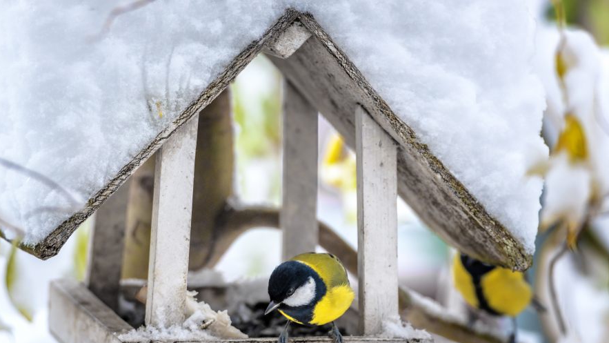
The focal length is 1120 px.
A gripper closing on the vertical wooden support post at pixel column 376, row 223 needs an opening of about 0.04 m.
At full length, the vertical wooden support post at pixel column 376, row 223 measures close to 0.21 m.
